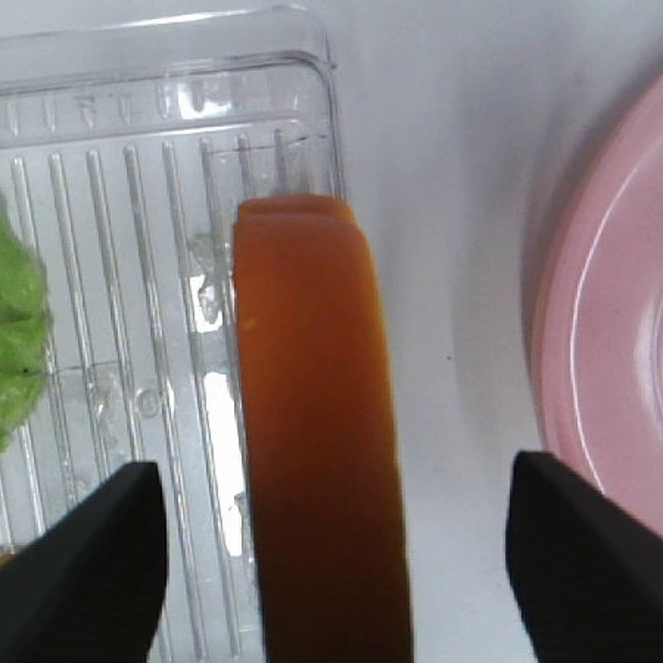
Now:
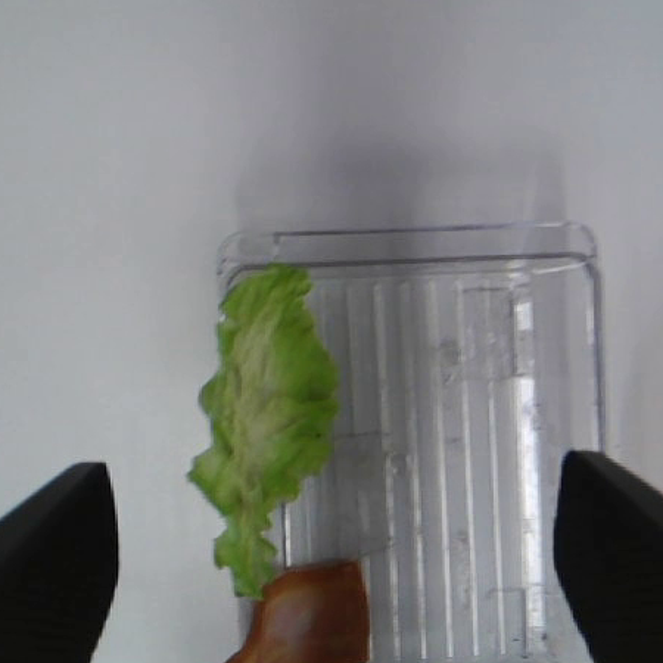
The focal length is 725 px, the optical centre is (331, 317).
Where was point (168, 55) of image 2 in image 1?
out of view
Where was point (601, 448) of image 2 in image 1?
[429, 367]
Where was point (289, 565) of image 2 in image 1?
[8, 543]
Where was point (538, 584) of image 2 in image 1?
hidden
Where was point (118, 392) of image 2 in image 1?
out of view
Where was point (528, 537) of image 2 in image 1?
hidden
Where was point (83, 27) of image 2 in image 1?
out of view
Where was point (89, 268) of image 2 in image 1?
out of view
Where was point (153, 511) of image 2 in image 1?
out of view
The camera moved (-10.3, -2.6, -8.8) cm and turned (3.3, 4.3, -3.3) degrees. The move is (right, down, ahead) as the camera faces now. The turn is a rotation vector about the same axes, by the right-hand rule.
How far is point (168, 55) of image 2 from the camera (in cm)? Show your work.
Match in image 1: out of view, so can't triangulate
Depth by eye: about 28.8 cm
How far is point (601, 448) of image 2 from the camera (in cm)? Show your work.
Match in image 1: (429, 367)
Lens distortion: small
With the camera's turn undone = (429, 367) rotated by (-3.3, -4.3, 3.3) degrees = (370, 413)
Disparity in x = 370 - 601 = -231 px
Pixels from centre = 370 - 331 = 39 px
Depth = (focal length * move right - pixels from centre * move ahead) / disparity = (725 * (-10.3) - 39 * (-8.8)) / (-231) = (-7467.5 - (-343.2)) / (-231) = -7124.3 / (-231) = 30.8 cm
